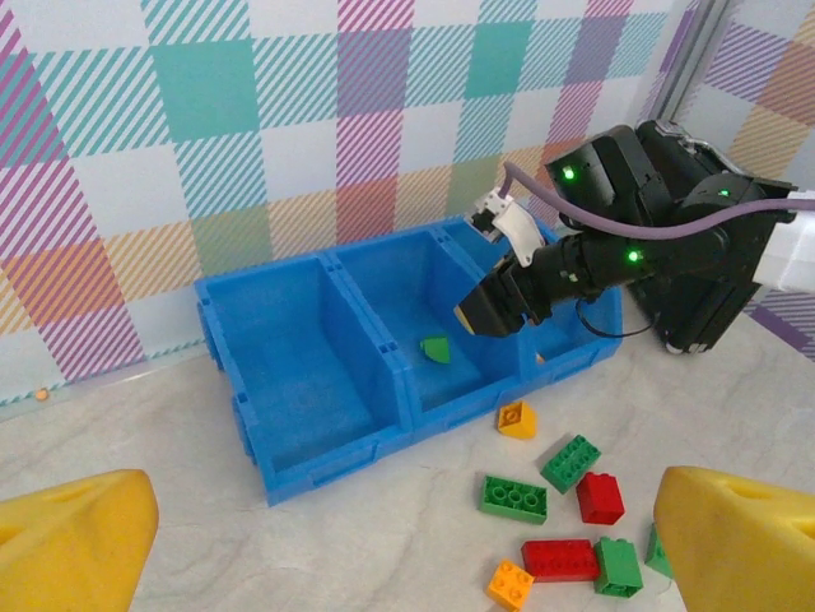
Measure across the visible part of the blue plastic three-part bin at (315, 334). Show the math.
Physical size ≈ 24.7 cm
Edges: (373, 239), (445, 430)
Size in pixels = √((445 − 373)² + (430 − 239)²) = 204 px
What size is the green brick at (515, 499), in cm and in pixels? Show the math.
Physical size ≈ 6.4 cm
Edges: (482, 492), (546, 507)
Size in pixels = √((546 − 482)² + (507 − 492)²) = 66 px
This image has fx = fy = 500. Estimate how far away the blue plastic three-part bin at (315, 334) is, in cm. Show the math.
Distance from the camera = focal length × physical size ÷ size in pixels = 500 × 24.7 ÷ 204 = 60.5 cm
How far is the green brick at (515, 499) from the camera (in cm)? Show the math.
Distance from the camera = focal length × physical size ÷ size in pixels = 500 × 6.4 ÷ 66 = 48.5 cm
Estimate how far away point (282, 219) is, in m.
0.601
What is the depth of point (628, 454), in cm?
57.0
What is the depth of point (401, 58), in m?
0.548
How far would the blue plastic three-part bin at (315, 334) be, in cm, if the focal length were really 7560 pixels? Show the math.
Distance from the camera = focal length × physical size ÷ size in pixels = 7560 × 24.7 ÷ 204 = 915.4 cm
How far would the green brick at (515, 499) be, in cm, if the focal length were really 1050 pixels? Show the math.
Distance from the camera = focal length × physical size ÷ size in pixels = 1050 × 6.4 ÷ 66 = 101.8 cm
